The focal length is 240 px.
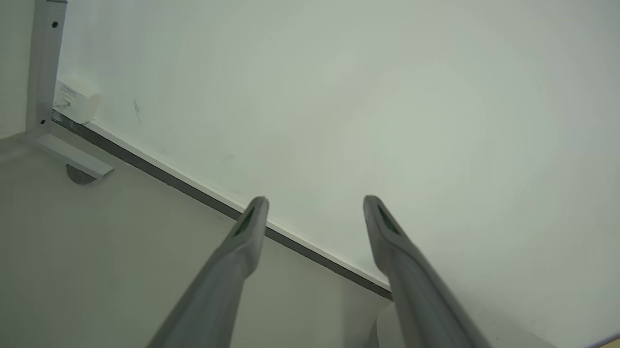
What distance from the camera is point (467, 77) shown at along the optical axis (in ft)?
1.803

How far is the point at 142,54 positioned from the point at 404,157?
72.1cm

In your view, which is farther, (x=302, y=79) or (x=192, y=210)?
(x=192, y=210)

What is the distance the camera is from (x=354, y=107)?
23.53 inches

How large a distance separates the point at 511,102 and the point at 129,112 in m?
1.001

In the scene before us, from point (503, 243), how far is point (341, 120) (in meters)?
0.726

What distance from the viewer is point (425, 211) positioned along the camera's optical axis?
0.749 m

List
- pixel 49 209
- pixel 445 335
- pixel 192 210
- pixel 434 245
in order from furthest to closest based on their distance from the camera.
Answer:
pixel 434 245 > pixel 192 210 > pixel 49 209 > pixel 445 335

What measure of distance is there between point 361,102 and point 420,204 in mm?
374

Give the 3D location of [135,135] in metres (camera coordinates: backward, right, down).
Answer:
(-0.657, -0.499, -0.143)

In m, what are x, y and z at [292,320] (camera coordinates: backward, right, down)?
(-0.657, -0.049, 0.382)

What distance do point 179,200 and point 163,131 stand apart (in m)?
0.209

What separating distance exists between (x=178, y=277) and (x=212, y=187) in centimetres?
27.8

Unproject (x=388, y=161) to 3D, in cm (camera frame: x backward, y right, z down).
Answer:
(-66.8, 22.3, -6.7)

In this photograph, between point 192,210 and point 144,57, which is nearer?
point 144,57

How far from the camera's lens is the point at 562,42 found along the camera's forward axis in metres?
0.499

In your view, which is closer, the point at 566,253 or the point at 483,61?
the point at 483,61

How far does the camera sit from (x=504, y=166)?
0.659m

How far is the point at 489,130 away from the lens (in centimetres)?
61.1

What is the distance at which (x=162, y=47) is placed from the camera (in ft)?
1.784

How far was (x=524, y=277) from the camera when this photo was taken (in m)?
0.877

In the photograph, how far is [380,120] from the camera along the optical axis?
611 millimetres

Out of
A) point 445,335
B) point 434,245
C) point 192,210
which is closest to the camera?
point 445,335
